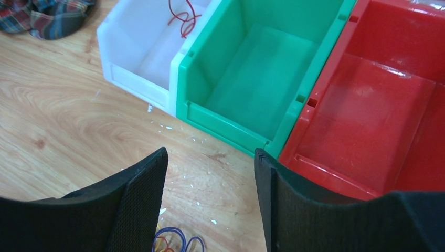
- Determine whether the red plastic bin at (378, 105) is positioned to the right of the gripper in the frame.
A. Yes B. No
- A
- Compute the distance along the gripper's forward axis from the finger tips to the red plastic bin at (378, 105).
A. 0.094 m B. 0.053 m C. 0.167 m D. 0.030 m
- A
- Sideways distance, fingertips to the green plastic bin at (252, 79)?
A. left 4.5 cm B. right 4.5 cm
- B
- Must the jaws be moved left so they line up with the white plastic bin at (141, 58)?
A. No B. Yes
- B
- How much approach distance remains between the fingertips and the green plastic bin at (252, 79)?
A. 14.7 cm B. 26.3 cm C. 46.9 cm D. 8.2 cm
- A
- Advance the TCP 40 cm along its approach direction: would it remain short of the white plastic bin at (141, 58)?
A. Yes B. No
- B
